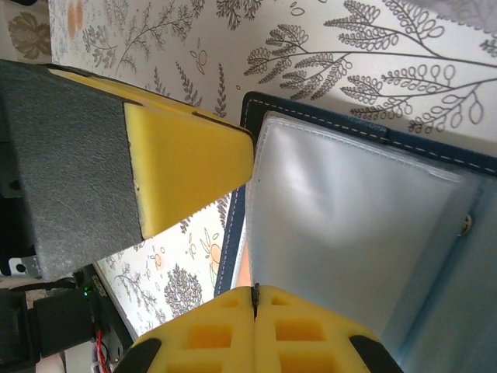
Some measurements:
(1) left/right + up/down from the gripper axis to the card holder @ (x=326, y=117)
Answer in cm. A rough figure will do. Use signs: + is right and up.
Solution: [2, 5]
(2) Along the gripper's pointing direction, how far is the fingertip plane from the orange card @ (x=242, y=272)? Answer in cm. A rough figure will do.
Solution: 4
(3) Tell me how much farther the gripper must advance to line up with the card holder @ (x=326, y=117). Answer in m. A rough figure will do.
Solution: 0.03
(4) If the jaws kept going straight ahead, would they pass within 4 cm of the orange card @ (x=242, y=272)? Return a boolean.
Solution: true
